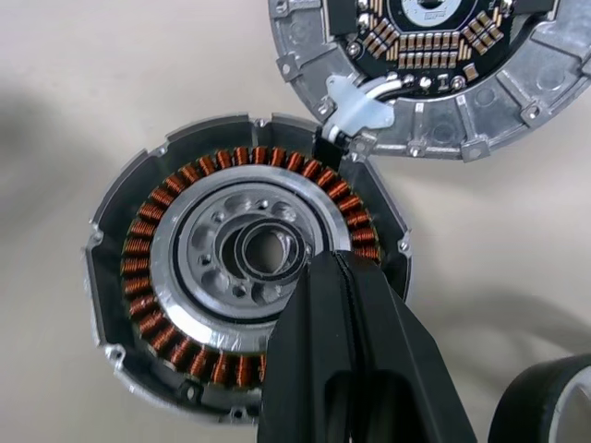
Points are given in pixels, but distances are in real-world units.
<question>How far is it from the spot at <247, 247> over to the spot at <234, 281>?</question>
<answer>0.011 m.</answer>
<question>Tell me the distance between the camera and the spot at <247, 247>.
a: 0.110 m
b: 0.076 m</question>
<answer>a</answer>
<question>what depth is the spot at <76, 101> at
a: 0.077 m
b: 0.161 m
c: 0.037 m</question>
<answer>b</answer>
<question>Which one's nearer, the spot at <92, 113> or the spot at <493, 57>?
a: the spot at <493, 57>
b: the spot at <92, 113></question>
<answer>a</answer>
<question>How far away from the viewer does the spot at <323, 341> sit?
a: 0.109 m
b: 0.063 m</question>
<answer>b</answer>
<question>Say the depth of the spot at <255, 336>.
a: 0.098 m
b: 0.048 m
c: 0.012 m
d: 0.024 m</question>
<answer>a</answer>
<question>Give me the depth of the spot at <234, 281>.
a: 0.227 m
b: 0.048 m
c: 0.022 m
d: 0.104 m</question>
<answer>d</answer>
